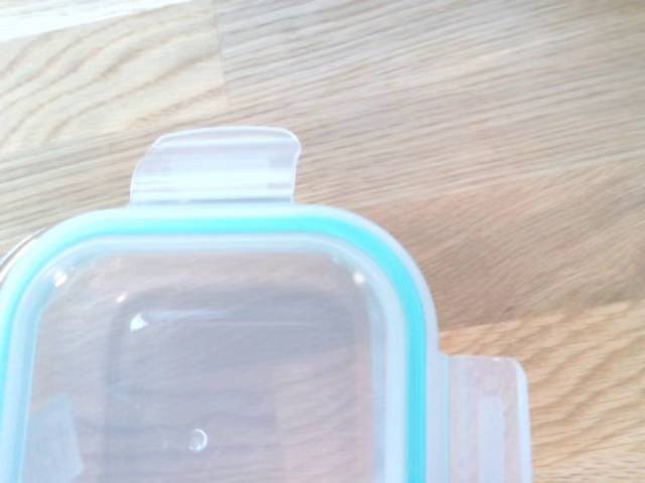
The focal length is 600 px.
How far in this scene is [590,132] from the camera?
236mm

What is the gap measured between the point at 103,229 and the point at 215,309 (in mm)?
55

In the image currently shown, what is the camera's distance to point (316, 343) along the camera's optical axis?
0.754ft

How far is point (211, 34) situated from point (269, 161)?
61 mm

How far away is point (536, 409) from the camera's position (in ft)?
0.728

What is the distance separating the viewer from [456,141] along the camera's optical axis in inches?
9.43

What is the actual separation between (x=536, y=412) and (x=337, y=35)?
0.167 m

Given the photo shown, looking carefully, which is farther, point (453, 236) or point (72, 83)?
point (72, 83)

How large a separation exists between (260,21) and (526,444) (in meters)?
0.196

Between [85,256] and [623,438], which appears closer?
[623,438]

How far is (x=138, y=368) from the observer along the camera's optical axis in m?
0.232

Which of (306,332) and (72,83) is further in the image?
(72,83)

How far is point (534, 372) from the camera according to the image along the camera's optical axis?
224mm

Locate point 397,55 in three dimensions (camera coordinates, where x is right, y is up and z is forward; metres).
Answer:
(0.027, 0.077, 0.247)

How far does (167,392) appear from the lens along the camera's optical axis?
0.230 metres

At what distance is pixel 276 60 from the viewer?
251 millimetres

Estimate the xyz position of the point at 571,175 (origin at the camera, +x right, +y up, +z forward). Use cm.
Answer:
(9.3, 2.7, 23.4)

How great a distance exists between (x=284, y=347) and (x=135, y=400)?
60 millimetres

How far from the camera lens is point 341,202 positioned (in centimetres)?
23.9

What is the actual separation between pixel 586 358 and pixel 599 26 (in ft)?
0.430

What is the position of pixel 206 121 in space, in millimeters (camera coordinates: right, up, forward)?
(-51, 51, 249)
